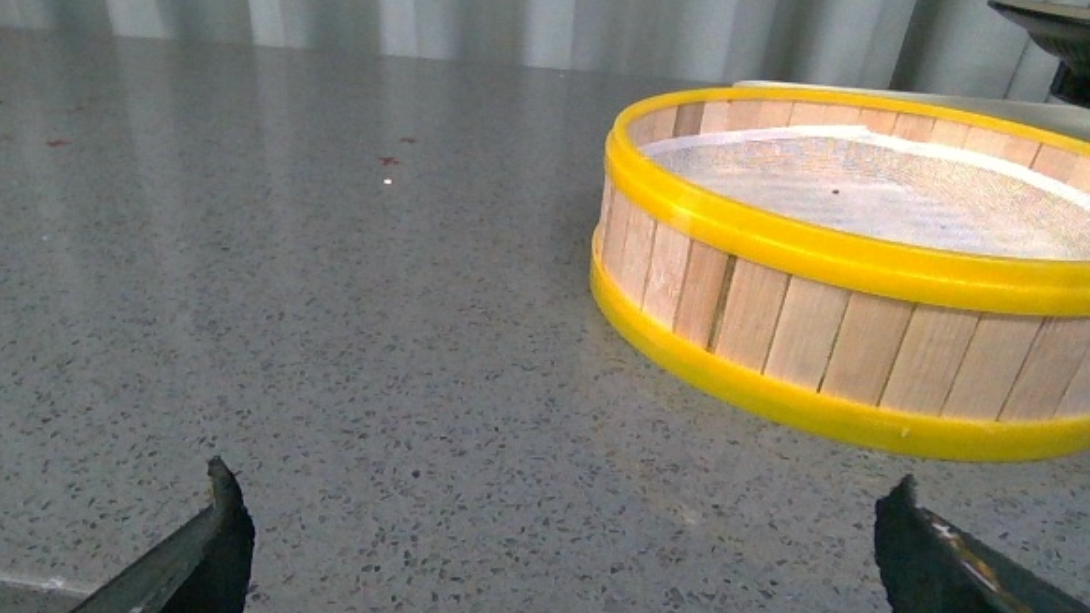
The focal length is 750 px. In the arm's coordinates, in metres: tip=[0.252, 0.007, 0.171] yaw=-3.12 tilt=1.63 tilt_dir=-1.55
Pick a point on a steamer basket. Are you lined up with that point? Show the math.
Steamer basket: at (828, 325)
Going straight down, the gripper lands: below the picture
Offset right in the picture ≈ 0.095 m
Offset up in the picture ≈ 0.126 m
Picture right, in the arm's axes = (cos(yaw), sin(yaw)) = (cos(-3.12), sin(-3.12)) = (-1.000, -0.022)
Picture up, in the arm's axes = (-sin(yaw), cos(yaw)) = (0.022, -1.000)
Move = offset right × picture right + offset up × picture up = 0.095 × (-1.000, -0.022) + 0.126 × (0.022, -1.000) = (-0.092, -0.128) m
New position = tip + move = (0.252, 0.007) + (-0.092, -0.128) = (0.160, -0.121) m
Distance to move = √((-0.092)² + (-0.128)²) = 0.158 m
Lined up (within 0.02 m)? 0.158 ≥ 0.02, so no
